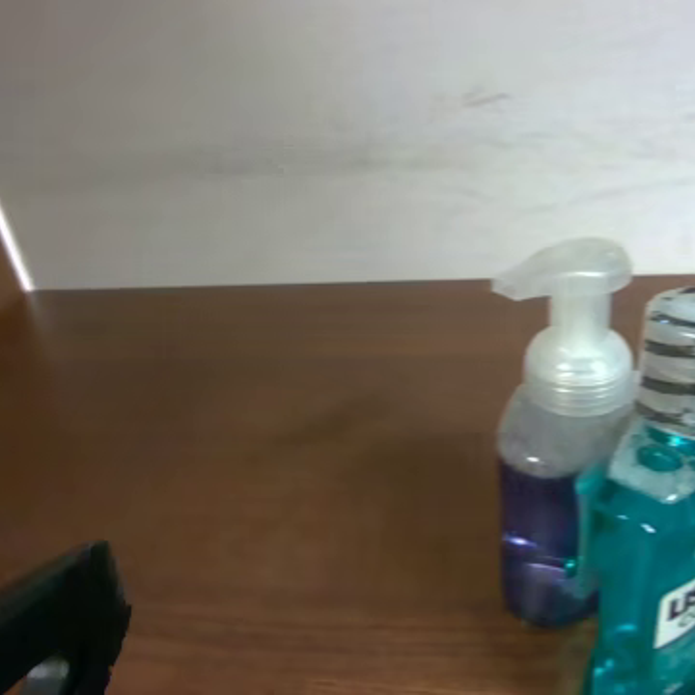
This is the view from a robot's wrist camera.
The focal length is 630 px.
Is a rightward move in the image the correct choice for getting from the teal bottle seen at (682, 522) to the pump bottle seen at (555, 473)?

No

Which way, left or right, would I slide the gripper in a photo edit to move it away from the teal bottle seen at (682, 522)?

Left

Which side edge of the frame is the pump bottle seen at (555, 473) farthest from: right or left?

Left

